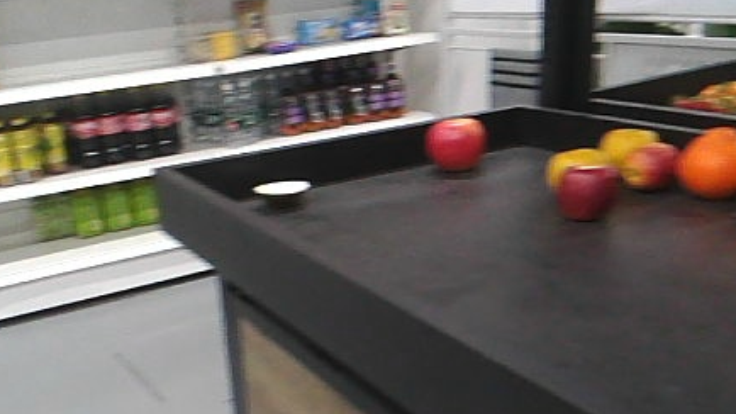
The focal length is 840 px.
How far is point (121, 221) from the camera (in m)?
3.184
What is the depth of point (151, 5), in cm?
313.5
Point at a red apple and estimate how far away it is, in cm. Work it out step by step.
Position in the image: (457, 143)
Endpoints: (426, 144), (485, 144)
Apparent size = 485 - 426 = 59 px
Real size ≈ 10.0 cm
Depth = focal length * real size / apparent size = 840 * 10.0 / 59 = 142.4 cm
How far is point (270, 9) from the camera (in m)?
3.372
